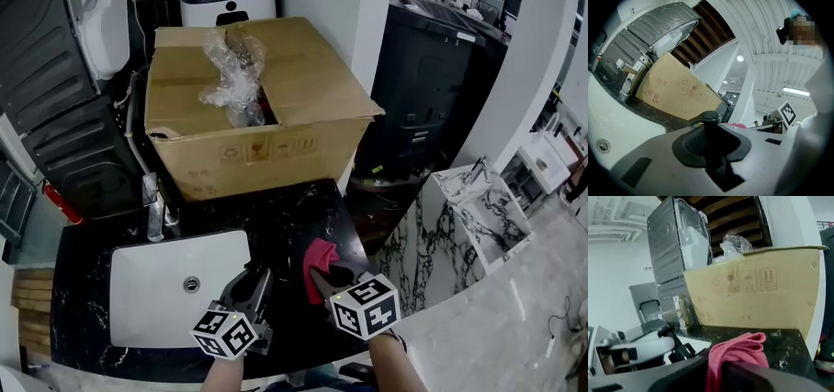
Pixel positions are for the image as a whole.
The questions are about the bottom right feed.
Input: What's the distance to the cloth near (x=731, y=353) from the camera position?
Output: It's about 88mm away.
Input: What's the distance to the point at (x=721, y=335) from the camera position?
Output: It's about 356mm away.
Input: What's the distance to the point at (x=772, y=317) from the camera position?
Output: It's about 307mm away.
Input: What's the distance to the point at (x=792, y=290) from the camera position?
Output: It's about 253mm away.
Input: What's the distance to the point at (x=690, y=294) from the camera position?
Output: It's about 484mm away.
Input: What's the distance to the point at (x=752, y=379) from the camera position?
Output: It's about 51mm away.
